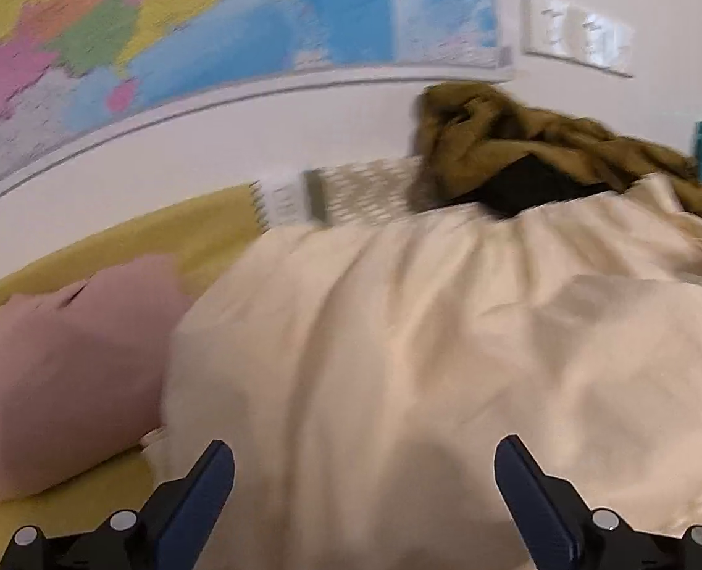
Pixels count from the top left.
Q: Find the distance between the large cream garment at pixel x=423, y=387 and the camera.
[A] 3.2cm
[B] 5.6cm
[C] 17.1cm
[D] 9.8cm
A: C
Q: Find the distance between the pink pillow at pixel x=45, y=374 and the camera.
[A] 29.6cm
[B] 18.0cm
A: B
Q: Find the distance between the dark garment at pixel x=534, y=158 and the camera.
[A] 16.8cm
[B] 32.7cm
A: B
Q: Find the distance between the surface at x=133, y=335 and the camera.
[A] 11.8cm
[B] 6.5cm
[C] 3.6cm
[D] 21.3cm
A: D
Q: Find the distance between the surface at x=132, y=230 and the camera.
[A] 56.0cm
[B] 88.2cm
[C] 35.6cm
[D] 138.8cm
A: C
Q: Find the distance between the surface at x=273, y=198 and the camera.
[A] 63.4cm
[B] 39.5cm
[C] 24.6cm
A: B
